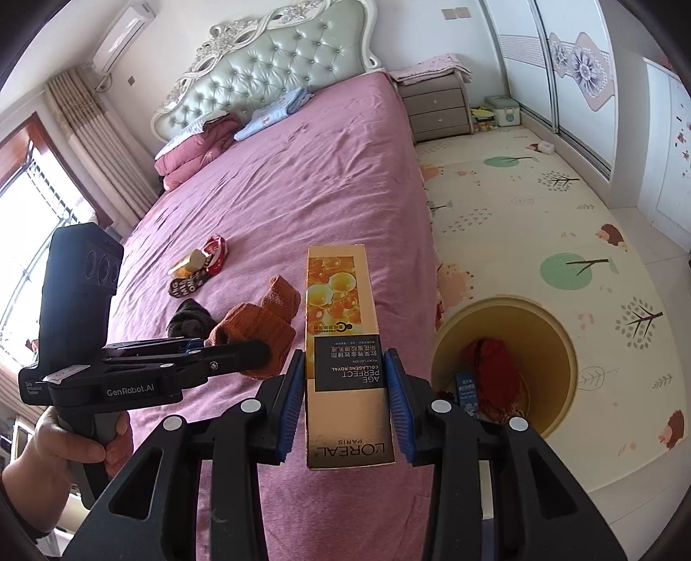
Of the surface at <247, 141> and the surface at <324, 370>, the one with the larger depth is the surface at <247, 141>.
From where the picture was taken, the surface at <358, 316> is about 130 millimeters away.
Between the surface at <177, 413> and the surface at <359, 320>, the one more in the foreground is the surface at <359, 320>.
